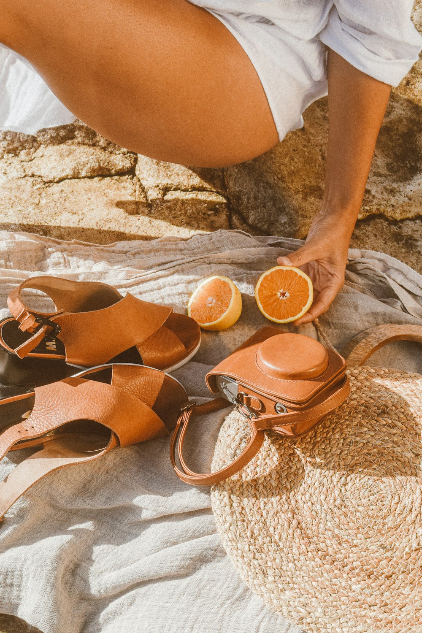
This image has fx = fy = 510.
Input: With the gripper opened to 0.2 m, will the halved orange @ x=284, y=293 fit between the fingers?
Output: yes
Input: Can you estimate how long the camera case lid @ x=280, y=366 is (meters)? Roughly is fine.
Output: 0.14 m
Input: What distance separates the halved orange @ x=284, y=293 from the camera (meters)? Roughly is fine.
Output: 0.66 m
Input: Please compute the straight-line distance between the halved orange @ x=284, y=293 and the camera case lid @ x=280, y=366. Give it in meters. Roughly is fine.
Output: 0.18 m
